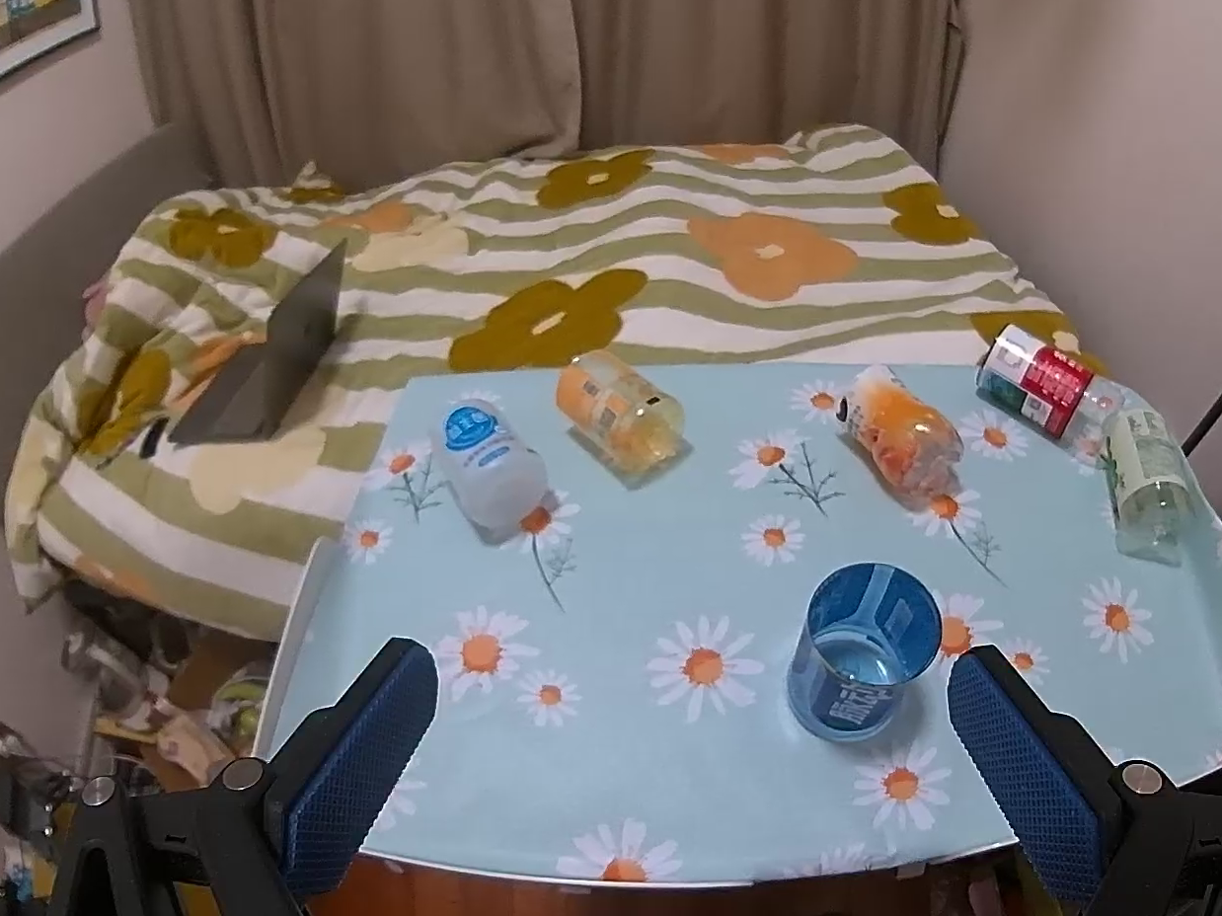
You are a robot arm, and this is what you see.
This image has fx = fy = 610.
Told to pick the object farther left in the photo, which should the robot choose: the blue cup or the orange-filled bottle @ [631, 421]?
a. the blue cup b. the orange-filled bottle
Answer:
b
To help someone find the blue cup, should I tell them to look right of the orange-filled bottle @ [631, 421] in the image?
a. no b. yes
Answer:
b
